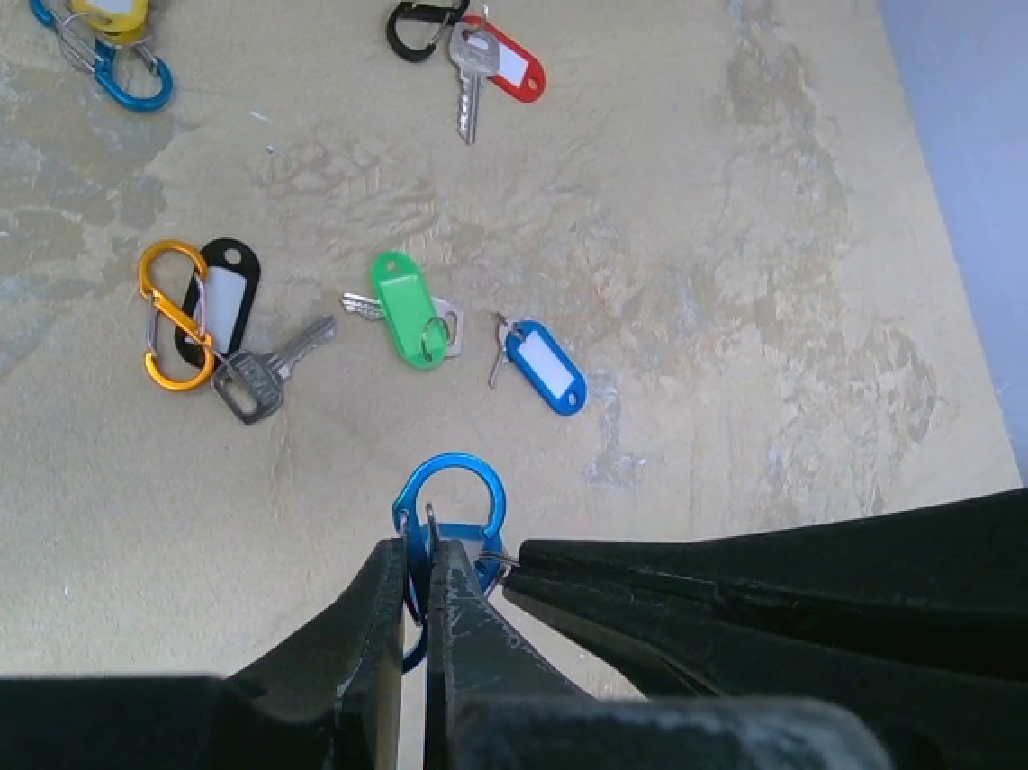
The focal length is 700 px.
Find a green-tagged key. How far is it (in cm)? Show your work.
Position in the image: (418, 328)
Edge pixels: (387, 253), (434, 366)
Span in pixels = √((434 - 387)² + (366 - 253)²) = 122 px
Actual span ≈ 4.9 cm
Depth = focal length × actual span / span in pixels = 700 × 4.9 / 122 = 28.1 cm
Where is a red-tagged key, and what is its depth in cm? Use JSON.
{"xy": [521, 80], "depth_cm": 31.7}
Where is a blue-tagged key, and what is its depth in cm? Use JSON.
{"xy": [530, 346], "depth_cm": 30.6}
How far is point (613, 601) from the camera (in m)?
0.121
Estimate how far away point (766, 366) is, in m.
0.384
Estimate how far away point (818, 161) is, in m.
0.424
